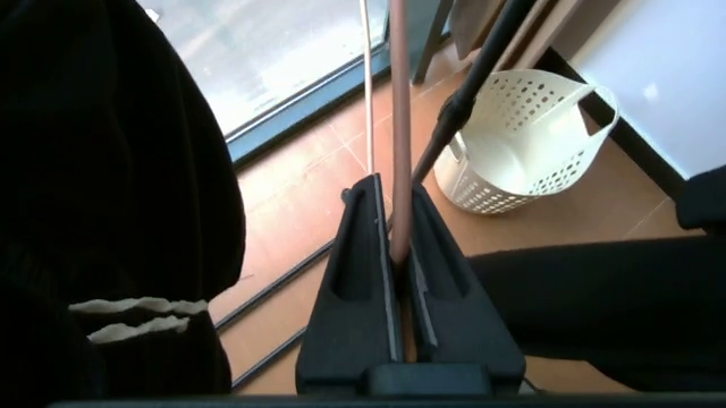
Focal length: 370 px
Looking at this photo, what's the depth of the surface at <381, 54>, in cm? 131.0 centimetres.
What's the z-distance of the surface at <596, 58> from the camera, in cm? 114.1 centimetres.
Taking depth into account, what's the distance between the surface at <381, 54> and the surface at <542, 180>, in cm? 68.8 centimetres.
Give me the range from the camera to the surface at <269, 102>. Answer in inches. 48.6 inches.
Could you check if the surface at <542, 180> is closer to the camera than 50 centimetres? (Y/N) N.
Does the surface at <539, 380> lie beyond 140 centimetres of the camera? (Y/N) N.
